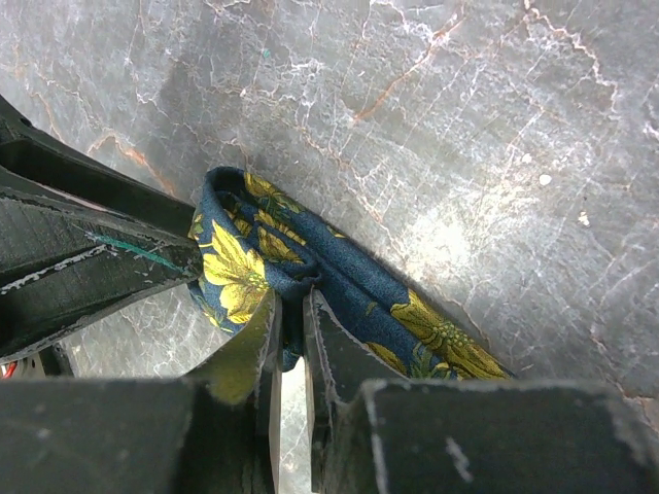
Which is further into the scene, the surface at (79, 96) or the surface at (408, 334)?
the surface at (79, 96)

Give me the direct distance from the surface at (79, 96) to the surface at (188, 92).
117 mm

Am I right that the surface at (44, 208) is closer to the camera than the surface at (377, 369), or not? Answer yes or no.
no

